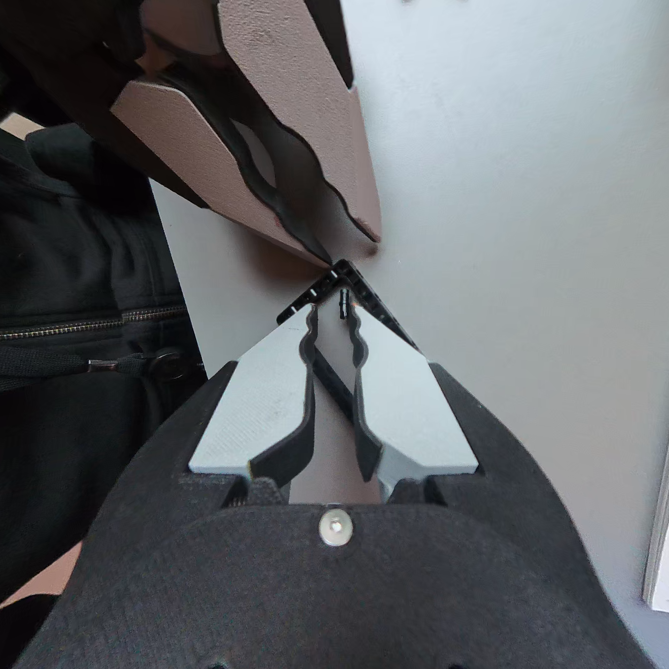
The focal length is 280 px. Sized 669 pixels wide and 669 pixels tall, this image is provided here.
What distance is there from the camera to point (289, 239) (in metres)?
0.13

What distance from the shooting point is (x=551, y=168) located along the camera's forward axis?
0.397 feet

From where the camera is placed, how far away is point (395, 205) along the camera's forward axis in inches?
5.65

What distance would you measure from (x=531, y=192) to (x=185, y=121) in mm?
142

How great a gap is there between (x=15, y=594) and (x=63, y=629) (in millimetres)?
373

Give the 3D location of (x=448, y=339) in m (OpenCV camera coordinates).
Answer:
(0.060, 0.003, 0.146)

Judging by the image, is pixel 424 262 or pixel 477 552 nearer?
pixel 477 552

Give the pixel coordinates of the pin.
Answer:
(343,302)

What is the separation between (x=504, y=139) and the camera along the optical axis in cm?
12.5

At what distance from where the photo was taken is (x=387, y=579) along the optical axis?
0.143 feet

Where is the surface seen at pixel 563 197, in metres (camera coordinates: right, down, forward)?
(0.099, -0.059, 0.121)

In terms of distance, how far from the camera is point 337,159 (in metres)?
0.10

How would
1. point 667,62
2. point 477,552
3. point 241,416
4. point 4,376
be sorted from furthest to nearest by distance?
point 4,376, point 667,62, point 241,416, point 477,552

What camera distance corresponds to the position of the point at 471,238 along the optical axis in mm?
135

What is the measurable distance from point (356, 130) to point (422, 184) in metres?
0.05

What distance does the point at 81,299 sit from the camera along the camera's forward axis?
204 millimetres

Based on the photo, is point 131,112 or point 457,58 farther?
point 457,58

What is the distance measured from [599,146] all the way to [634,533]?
6.94 inches
